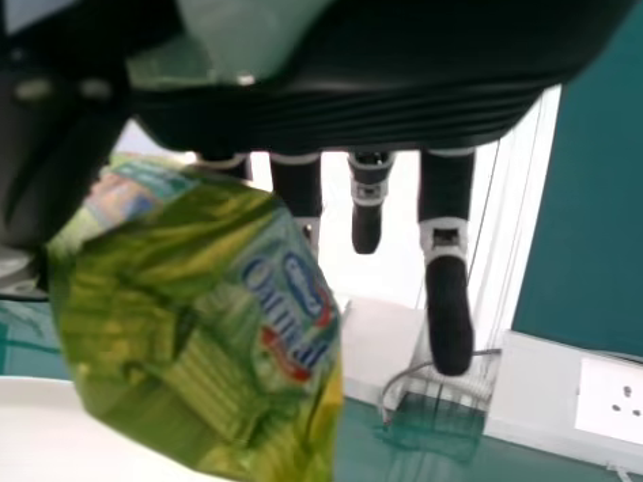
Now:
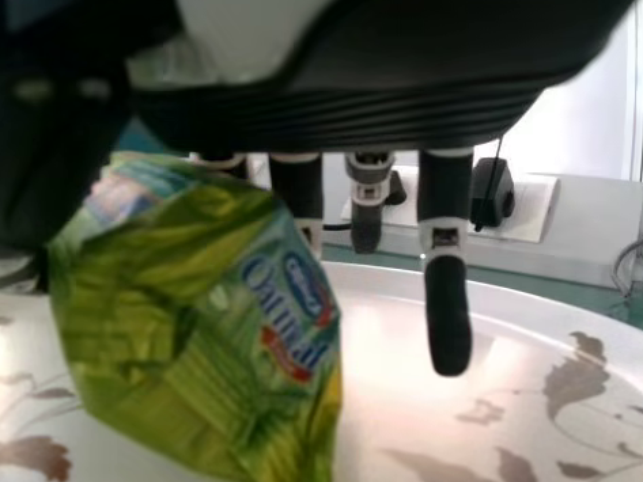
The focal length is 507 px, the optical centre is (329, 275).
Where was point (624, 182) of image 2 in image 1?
[408, 310]
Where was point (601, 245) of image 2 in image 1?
[376, 368]
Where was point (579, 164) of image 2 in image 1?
[373, 286]
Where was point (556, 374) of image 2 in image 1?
out of view
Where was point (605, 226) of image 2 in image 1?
[383, 350]
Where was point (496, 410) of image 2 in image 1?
out of view
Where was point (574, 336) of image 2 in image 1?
out of view
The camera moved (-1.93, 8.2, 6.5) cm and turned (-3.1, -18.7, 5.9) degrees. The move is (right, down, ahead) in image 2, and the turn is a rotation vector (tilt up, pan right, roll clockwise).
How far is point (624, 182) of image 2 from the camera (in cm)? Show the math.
Match in image 1: (408, 310)
Lens distortion: too large to triangulate
Estimated depth ≈ 44.7 cm
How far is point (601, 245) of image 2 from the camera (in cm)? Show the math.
Match in image 1: (376, 368)
Lens distortion: too large to triangulate
Estimated depth ≈ 41.6 cm
